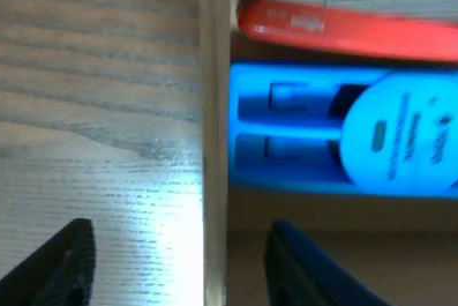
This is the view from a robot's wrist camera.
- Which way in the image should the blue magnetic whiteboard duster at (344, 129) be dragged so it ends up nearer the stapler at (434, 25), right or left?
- right
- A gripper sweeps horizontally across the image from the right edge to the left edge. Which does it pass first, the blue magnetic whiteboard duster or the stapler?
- the stapler
